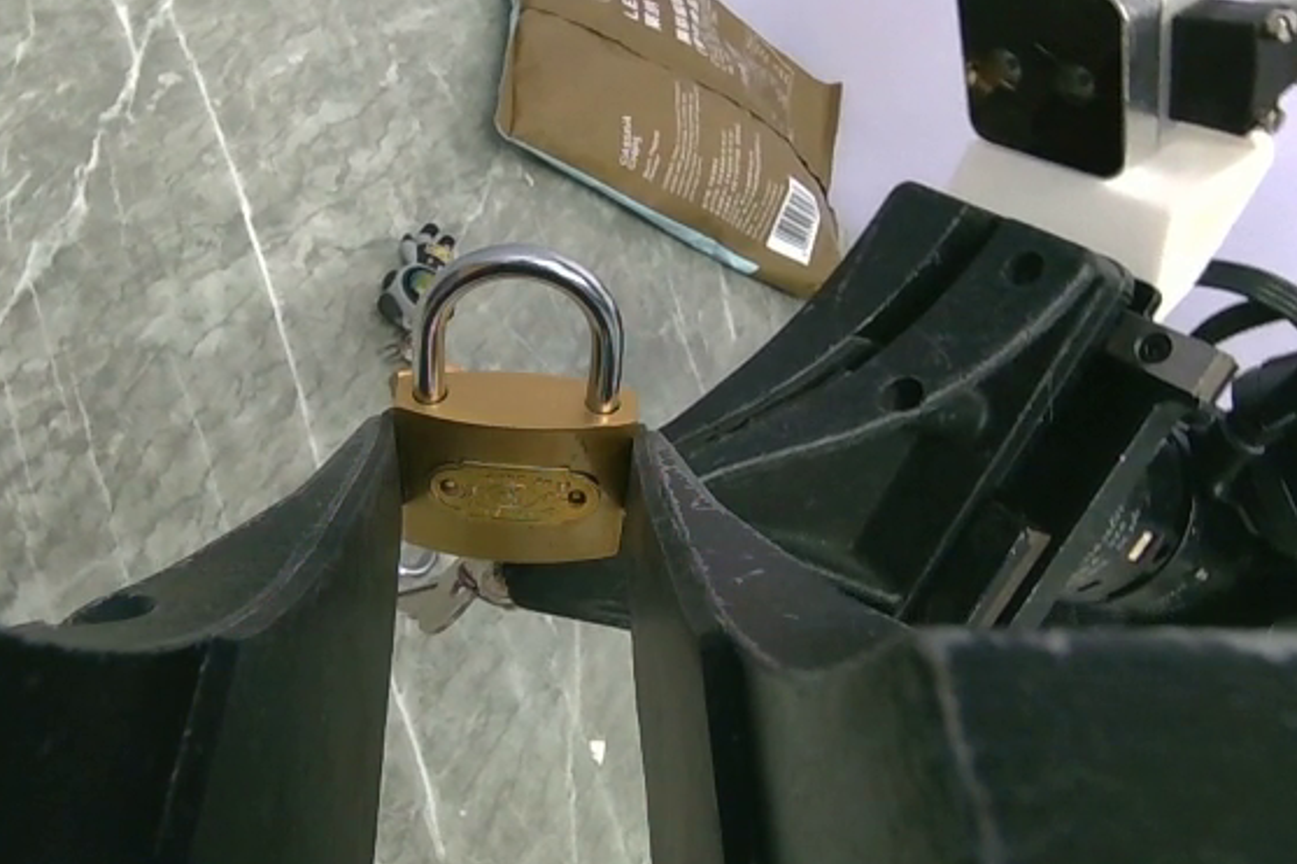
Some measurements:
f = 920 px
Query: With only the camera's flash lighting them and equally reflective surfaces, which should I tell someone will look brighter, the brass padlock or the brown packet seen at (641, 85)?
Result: the brass padlock
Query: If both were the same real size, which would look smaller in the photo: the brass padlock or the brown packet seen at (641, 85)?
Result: the brown packet
